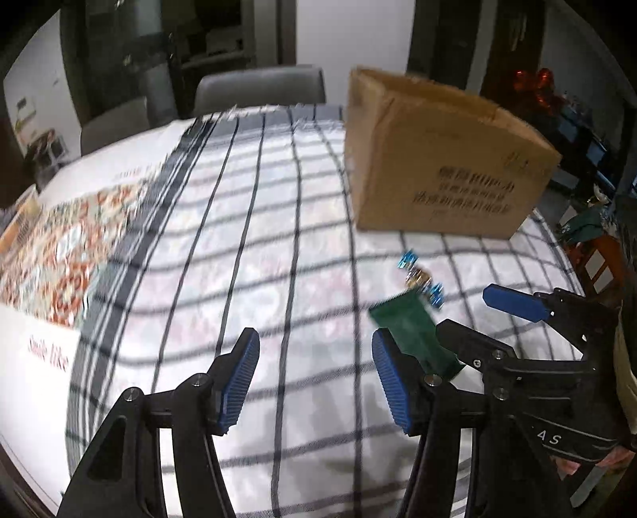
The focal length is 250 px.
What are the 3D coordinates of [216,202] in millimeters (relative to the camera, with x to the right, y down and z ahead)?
(-130, -90, 295)

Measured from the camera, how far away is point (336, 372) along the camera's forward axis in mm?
180

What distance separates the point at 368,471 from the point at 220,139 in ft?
1.798

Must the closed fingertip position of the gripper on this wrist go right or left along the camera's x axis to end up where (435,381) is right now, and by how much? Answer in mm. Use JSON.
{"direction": "right", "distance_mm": 43}

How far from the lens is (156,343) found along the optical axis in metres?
0.186

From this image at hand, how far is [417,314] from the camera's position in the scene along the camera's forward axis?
198 mm

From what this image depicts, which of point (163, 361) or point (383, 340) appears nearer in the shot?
point (383, 340)

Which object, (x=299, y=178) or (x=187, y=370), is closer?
(x=187, y=370)

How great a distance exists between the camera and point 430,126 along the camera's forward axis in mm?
154

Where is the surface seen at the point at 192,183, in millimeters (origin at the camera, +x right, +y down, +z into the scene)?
(-189, -134, 324)

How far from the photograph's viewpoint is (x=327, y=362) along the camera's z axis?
18.5 centimetres

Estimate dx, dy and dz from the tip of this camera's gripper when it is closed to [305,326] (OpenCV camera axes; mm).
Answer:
(-8, 12, 71)

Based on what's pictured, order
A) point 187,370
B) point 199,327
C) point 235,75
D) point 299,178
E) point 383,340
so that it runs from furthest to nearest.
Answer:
point 235,75 → point 299,178 → point 199,327 → point 187,370 → point 383,340

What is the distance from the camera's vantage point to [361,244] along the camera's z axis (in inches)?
10.01

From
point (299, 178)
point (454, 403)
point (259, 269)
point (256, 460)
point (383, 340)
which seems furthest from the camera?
point (299, 178)

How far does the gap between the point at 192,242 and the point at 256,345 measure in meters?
0.192

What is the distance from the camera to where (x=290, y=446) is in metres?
0.146

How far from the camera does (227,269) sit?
0.234m

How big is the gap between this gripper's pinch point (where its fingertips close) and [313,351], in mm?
66

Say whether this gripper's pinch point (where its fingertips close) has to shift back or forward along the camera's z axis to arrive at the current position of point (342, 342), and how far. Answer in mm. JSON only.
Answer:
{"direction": "forward", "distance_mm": 64}

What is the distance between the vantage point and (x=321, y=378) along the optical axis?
177 millimetres

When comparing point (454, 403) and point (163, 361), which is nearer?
point (454, 403)

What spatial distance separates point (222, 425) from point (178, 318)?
0.561 ft

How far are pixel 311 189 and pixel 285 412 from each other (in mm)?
259

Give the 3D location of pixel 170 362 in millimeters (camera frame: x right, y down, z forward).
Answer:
(-127, 80, 177)

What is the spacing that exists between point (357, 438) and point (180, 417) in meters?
0.142

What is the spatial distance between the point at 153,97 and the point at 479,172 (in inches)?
70.66
